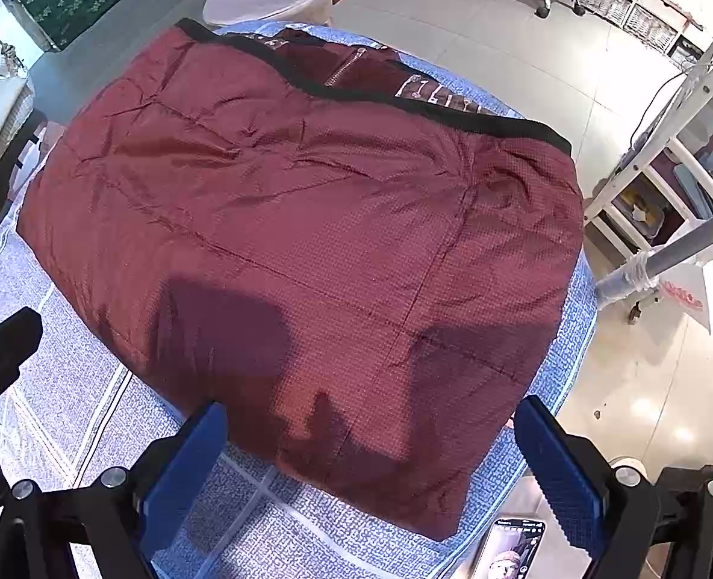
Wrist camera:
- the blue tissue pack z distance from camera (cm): Not in view
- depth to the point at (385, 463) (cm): 17.9
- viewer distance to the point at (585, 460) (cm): 6.9
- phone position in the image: (500, 567)
